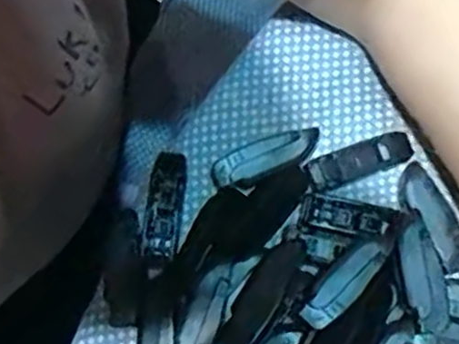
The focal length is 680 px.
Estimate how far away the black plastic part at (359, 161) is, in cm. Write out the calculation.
Endpoints: (309, 179), (409, 142)
Actual span ≈ 5.2 cm
Span in the image = √((409 − 309)² + (179 − 142)²) = 107 px
Distance = focal length × actual span / span in the image = 680 × 5.2 / 107 = 33.0 cm
